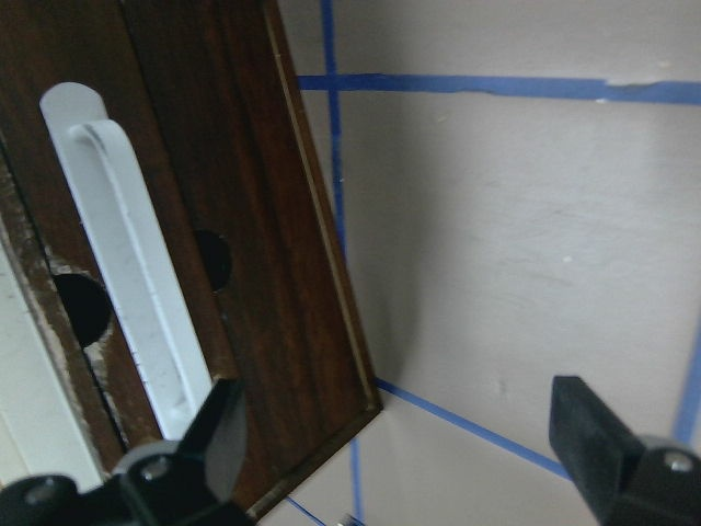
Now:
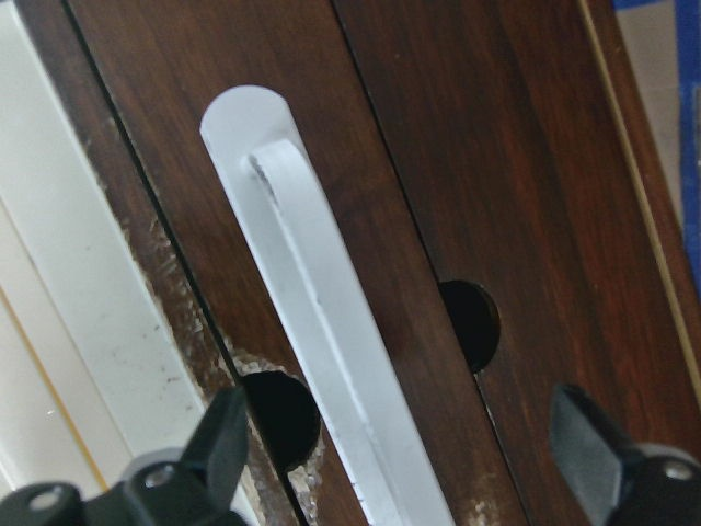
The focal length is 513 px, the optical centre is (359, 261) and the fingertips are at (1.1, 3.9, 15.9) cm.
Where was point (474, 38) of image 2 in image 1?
[221, 87]
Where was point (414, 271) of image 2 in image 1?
[179, 220]
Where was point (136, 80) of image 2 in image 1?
out of view
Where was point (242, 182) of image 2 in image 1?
[69, 143]
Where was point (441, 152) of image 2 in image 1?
[199, 150]
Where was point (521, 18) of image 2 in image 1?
[248, 81]
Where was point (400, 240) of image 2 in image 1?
[170, 199]
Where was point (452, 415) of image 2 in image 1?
[200, 316]
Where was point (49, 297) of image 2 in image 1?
out of view
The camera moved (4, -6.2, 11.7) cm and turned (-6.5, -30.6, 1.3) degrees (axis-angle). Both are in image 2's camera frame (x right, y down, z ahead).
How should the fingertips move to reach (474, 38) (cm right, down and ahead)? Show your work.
Same point in image 1: (221, 87)
Lens distortion: small
Corrected for the turn = (221, 87) rotated by (6.5, 30.6, -1.3) degrees = (497, 18)
Shift in x = 497 - 474 = 23 px
Pixels from centre = 497 - 359 = 138 px
Depth = (focal length * move right - pixels from centre * move ahead) / shift = (513 * 4 - 138 * 11.7) / 23 = (2052 - 1614.6) / 23 = 437.4 / 23 = 19.0 cm
Right of the camera = (x - centre x) * depth / focal length = (474 - 359) * 19.0 / 513 = 4.3 cm
Down from the camera = (y - centre y) * depth / focal length = (38 - 261) * 19.0 / 513 = -8.3 cm
Offset = (right, down, depth) - fingertips = (4.3, -8.3, 19.0) - (1.1, 3.9, 15.9) = (3.2, -12.2, 3.1) cm
Would closing now pinch that exact spot? no
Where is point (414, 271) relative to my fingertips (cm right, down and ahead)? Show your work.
Same point in image 1: (179, 220)
Lens distortion: small
Corrected for the turn = (179, 220) rotated by (6.5, 30.6, -1.3) degrees = (459, 163)
Shift in y = 163 - 271 = -108 px
Pixels from centre = 163 - 261 = -98 px
Depth = (focal length * move down - pixels from centre * move ahead) / shift = (513 * (-6.2) - (-98) * 11.7) / (-108) = (-3180.6 - (-1146.6)) / (-108) = -2034 / (-108) = 18.8 cm
Right of the camera = (x - centre x) * depth / focal length = (414 - 359) * 18.8 / 513 = 2.0 cm
Down from the camera = (y - centre y) * depth / focal length = (271 - 261) * 18.8 / 513 = 0.4 cm
Offset = (right, down, depth) - fingertips = (2.0, 0.4, 18.8) - (1.1, 3.9, 15.9) = (0.9, -3.5, 2.9) cm
Would closing now pinch that exact spot? no
